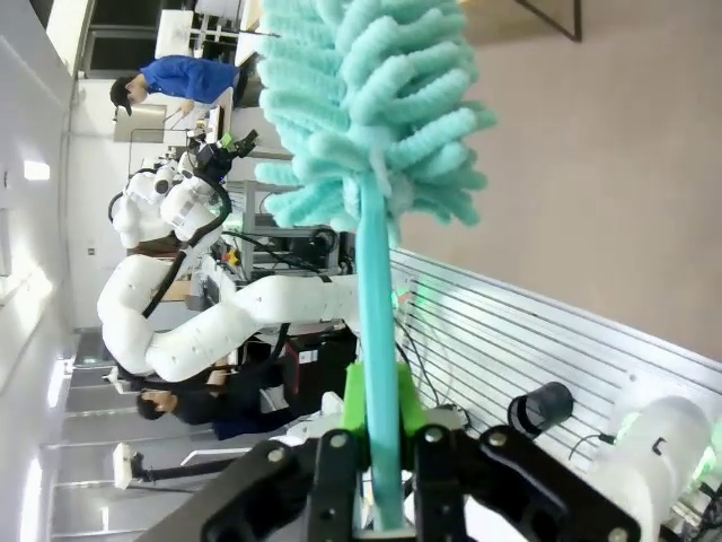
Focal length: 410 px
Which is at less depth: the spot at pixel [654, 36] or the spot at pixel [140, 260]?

the spot at pixel [654, 36]

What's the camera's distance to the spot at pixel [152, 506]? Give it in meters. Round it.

~2.7 meters

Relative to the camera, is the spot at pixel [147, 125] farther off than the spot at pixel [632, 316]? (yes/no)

yes

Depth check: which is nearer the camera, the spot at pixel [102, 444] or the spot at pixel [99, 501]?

the spot at pixel [99, 501]

